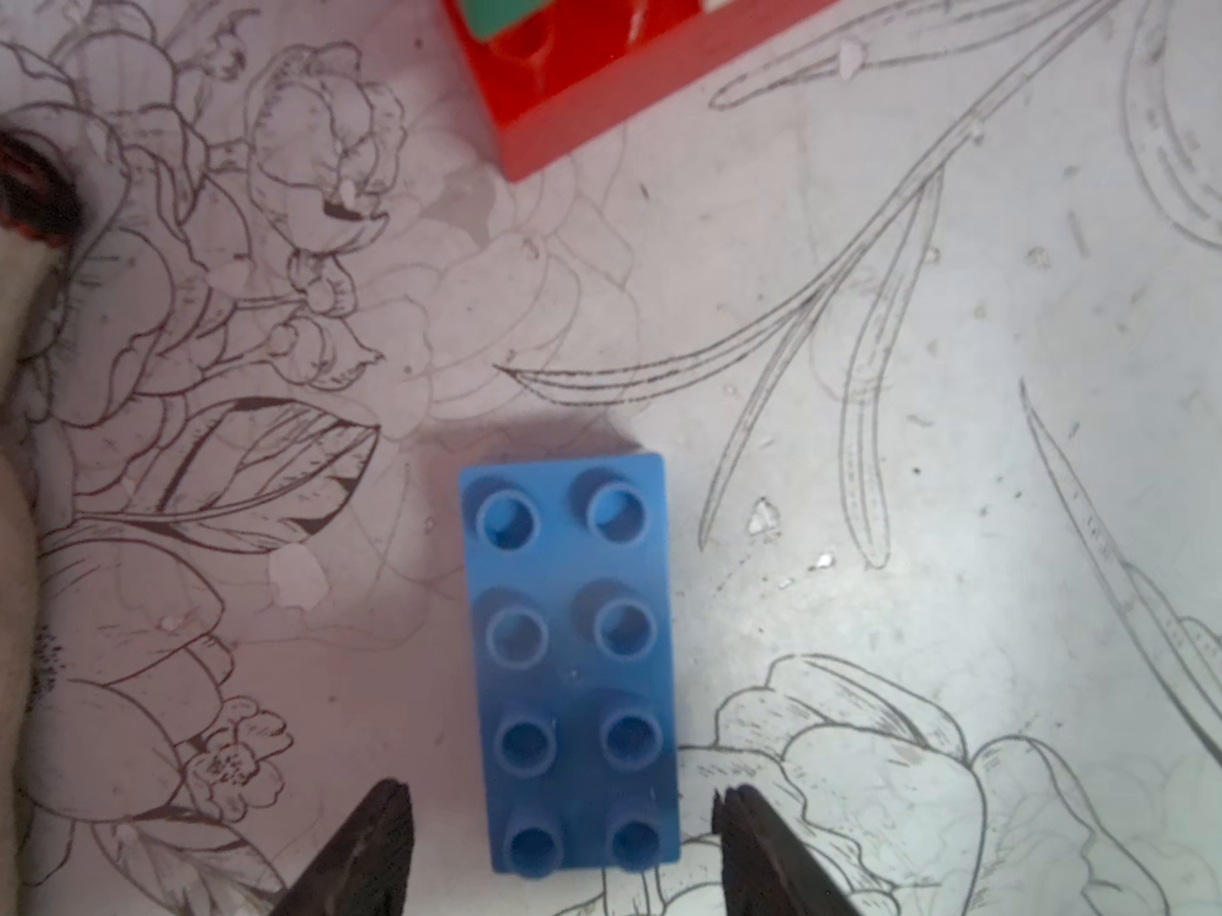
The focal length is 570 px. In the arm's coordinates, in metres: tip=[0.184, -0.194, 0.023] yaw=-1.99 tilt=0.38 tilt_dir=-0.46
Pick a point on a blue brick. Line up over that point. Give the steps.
Blue brick: pixel (569, 663)
Where the gripper would land: (571, 816)
Offset right in the picture ~ -0.001 m
Offset up in the picture ~ 0.026 m
Picture right, in the arm's axes = (cos(yaw), sin(yaw)) = (cos(-1.99), sin(-1.99)) = (-0.407, -0.913)
Picture up, in the arm's axes = (-sin(yaw), cos(yaw)) = (0.913, -0.407)
Move = offset right * picture right + offset up * picture up = -0.001 * (-0.407, -0.913) + 0.026 * (0.913, -0.407) = (0.024, -0.010) m
Target = tip + move = (0.184, -0.194) + (0.024, -0.010) = (0.208, -0.204) m
Distance to move = sqrt(0.024**2 + (-0.010)**2) = 0.026 m
Lined up already (within 0.02 m)? 0.026 >= 0.02, so no
